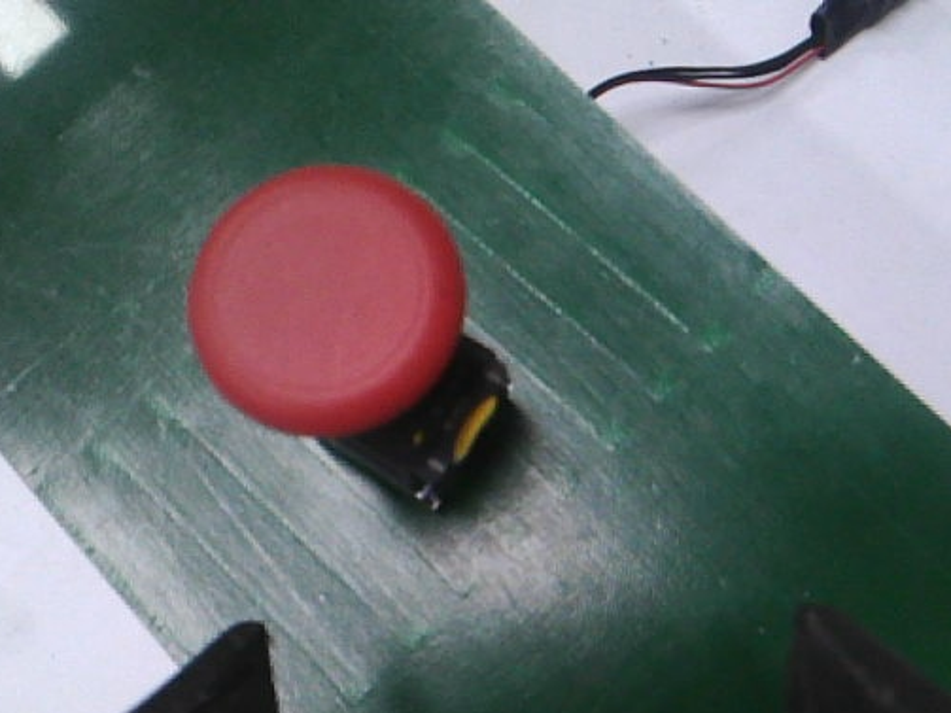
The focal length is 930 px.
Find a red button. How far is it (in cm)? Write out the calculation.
Location: (328, 282)
Endpoints: (190, 301), (464, 301)
Size in pixels = 464 - 190 = 274 px
Real size ≈ 3.9 cm
Distance from the camera = focal length * real size / size in pixels = 930 * 3.9 / 274 = 13.2 cm
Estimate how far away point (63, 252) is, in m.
0.215
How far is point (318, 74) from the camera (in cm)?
22.3
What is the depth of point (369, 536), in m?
0.193
